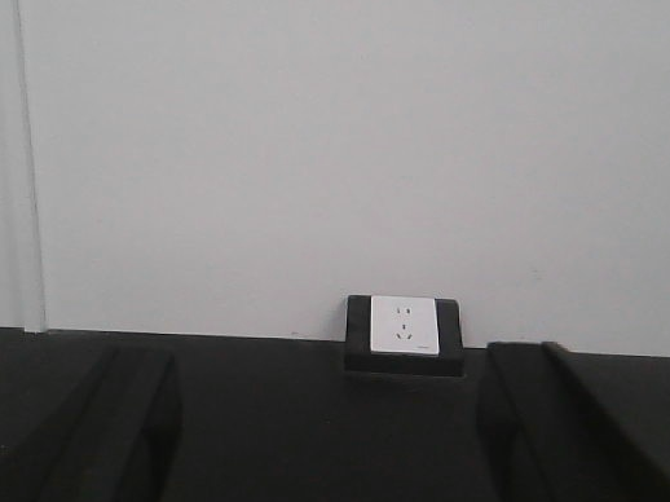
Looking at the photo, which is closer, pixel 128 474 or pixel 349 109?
pixel 128 474

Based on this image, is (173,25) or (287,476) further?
(173,25)

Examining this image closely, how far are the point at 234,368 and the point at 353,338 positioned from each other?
15.3 cm

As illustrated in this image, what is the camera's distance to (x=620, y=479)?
0.083 meters

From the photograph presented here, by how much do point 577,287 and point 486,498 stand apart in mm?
374

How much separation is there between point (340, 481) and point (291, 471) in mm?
48

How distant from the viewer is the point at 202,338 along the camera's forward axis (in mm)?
892

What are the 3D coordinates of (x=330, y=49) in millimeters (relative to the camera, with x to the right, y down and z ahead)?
(-5, -251, 786)

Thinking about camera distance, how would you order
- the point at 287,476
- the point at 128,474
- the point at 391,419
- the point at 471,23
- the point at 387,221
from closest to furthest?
1. the point at 128,474
2. the point at 287,476
3. the point at 391,419
4. the point at 471,23
5. the point at 387,221

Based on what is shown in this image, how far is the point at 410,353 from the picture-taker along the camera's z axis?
0.796 metres

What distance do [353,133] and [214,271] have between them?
0.874 ft

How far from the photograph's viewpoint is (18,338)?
0.877m

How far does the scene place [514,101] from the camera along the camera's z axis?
0.793 metres

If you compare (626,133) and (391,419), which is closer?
(391,419)

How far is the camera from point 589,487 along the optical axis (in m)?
0.082

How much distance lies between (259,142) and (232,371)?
11.46 inches

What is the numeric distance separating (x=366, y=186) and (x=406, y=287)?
149 mm

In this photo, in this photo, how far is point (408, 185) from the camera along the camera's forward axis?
0.828 m

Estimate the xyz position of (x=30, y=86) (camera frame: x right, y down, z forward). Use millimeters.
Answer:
(-390, -212, 813)

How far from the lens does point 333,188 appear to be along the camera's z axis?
0.833 metres

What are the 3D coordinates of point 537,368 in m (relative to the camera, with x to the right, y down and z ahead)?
(0.034, 0.019, 0.108)

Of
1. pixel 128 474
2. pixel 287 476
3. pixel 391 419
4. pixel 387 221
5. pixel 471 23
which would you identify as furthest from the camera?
pixel 387 221

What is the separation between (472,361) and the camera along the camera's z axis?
2.754 ft
